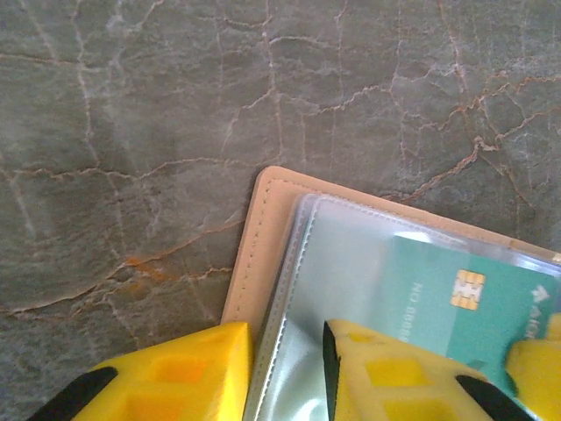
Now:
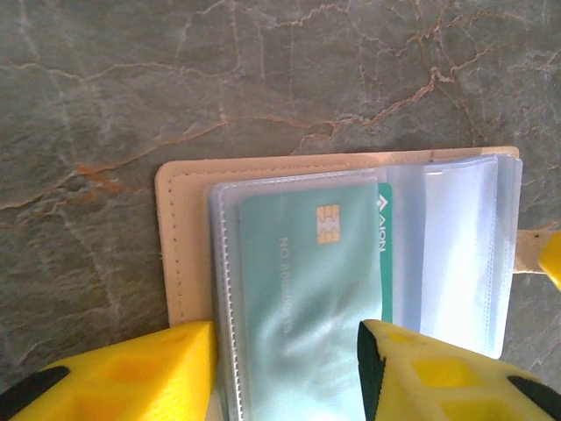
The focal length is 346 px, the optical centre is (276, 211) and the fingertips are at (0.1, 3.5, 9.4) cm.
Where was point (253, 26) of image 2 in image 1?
[297, 115]
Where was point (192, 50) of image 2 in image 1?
[237, 143]
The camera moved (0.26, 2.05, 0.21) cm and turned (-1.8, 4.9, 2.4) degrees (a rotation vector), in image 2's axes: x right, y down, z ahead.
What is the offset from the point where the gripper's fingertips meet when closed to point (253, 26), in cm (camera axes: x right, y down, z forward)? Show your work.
Same point in image 1: (297, 115)
Lens distortion: small
Without the rotation = (297, 115) rotated by (1.8, -4.9, -2.4) degrees = (263, 103)
Parallax in y = 103 - 26 = 77 px
Pixels from centre = 103 - 211 = -108 px
Depth = (focal length × move down - pixels from centre × move ahead) / parallax = (346 × 2.05 - (-108) × 0.21) / 77 = (709.3 - (-22.68)) / 77 = 731.98 / 77 = 9.5 cm
Right of the camera = (x - centre x) × depth / focal length = (253 - 276) × 9.5 / 346 = -0.6 cm
Down from the camera = (y - centre y) × depth / focal length = (26 - 211) × 9.5 / 346 = -5.1 cm
From the fingertips = (right, down, depth) - fingertips = (-0.6, -5.1, 9.5) - (0.1, 3.5, 9.4) = (-0.7, -8.6, 0.1) cm
Between the fingers? no
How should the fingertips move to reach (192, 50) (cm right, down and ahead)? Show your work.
Same point in image 1: (237, 143)
Lens distortion: small
Without the rotation = (237, 143) rotated by (1.8, -4.9, -2.4) degrees = (203, 133)
Parallax in y = 133 - 50 = 83 px
Pixels from centre = 133 - 211 = -78 px
Depth = (focal length × move down - pixels from centre × move ahead) / parallax = (346 × 2.05 - (-78) × 0.21) / 83 = (709.3 - (-16.38)) / 83 = 725.68 / 83 = 8.7 cm
Right of the camera = (x - centre x) × depth / focal length = (192 - 276) × 8.7 / 346 = -2.1 cm
Down from the camera = (y - centre y) × depth / focal length = (50 - 211) × 8.7 / 346 = -4.0 cm
From the fingertips = (right, down, depth) - fingertips = (-2.1, -4.0, 8.7) - (0.1, 3.5, 9.4) = (-2.2, -7.5, -0.7) cm
Between the fingers? no
